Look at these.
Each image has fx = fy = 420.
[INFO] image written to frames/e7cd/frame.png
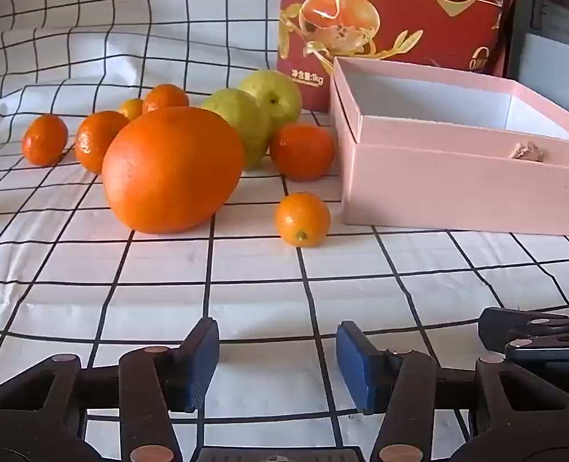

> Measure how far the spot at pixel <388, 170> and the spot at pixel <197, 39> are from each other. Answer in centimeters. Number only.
34.7
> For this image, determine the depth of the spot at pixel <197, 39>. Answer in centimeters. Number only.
46.5
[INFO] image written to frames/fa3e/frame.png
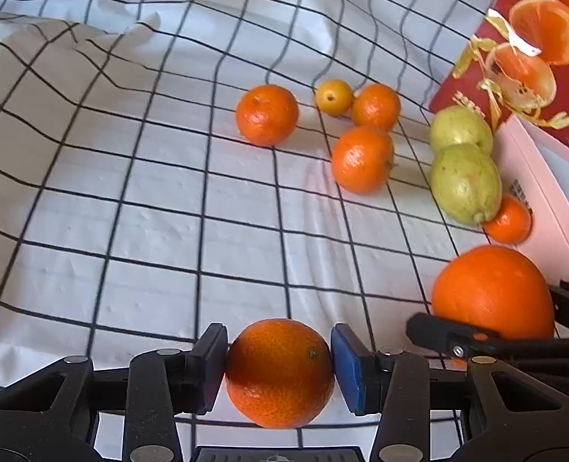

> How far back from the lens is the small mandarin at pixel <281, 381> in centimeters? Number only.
12.7
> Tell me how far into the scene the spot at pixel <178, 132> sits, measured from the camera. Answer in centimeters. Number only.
28.0
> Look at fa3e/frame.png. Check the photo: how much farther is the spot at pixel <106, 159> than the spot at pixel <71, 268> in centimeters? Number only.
5.4
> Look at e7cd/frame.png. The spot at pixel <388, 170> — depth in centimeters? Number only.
23.1
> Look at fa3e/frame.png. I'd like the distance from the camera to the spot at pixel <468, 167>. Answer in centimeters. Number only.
29.6
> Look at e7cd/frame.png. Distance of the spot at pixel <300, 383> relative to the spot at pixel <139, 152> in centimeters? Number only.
13.4
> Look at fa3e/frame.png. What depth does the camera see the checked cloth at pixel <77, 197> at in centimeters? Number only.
21.4
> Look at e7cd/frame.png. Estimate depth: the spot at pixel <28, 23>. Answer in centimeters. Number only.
42.2
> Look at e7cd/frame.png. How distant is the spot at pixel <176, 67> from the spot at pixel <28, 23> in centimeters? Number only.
22.8
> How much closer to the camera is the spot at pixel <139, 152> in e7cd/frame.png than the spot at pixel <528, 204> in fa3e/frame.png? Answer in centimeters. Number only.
14.0
